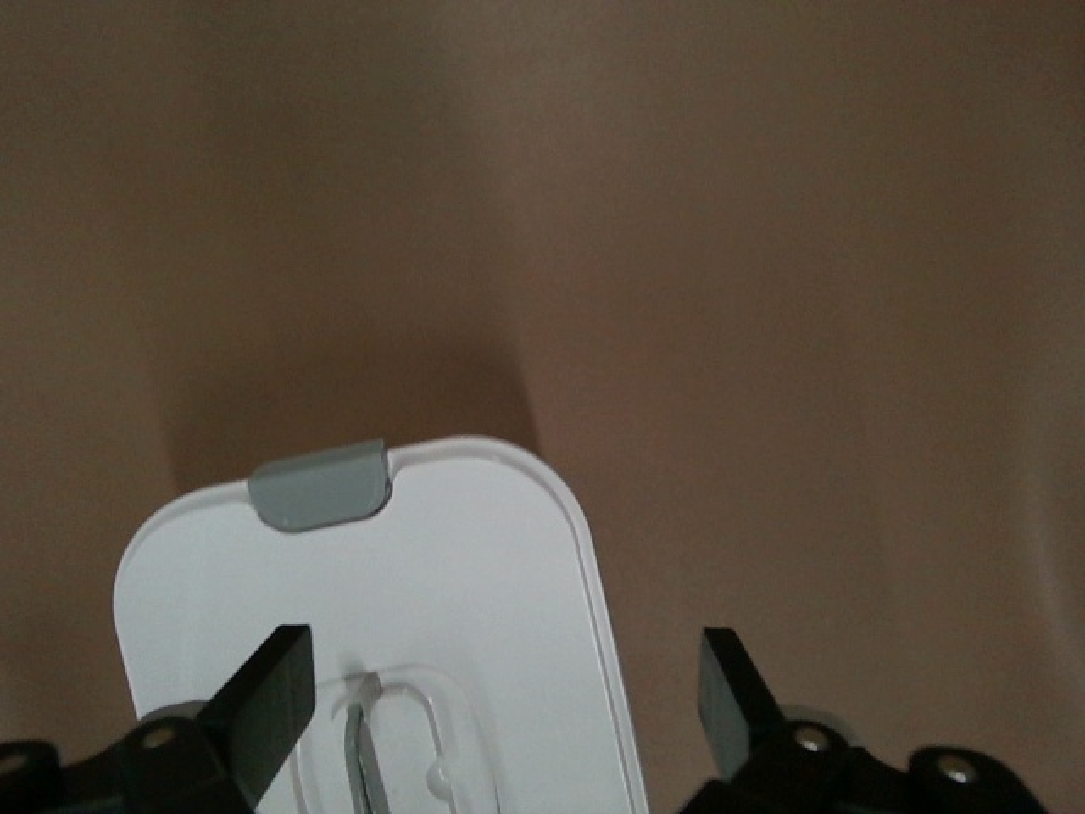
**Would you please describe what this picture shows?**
A white, rounded rectangular lid with a grey tab on its edge sits against a plain brown surface, with two black gripper fingers reaching in from the bottom of the view.

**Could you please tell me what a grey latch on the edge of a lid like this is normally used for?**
Holding the lid closed

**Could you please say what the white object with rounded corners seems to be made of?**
It seems to be made of plastic.

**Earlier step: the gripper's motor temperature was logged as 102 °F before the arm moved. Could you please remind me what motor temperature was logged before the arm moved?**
The logged motor temperature was 102 °F.

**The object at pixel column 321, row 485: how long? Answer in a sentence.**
End to end, the object at pixel column 321, row 485 spans about 0.065m.

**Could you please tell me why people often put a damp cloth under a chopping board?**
A damp cloth helps stop the board from slipping while they cut.

